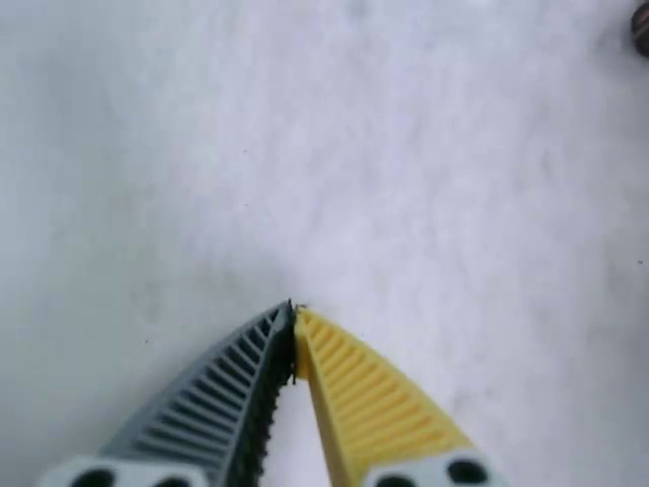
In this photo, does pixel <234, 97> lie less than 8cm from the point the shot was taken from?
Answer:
No.
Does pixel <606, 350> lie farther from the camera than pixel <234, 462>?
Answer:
Yes.
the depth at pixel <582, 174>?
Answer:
13.7cm.
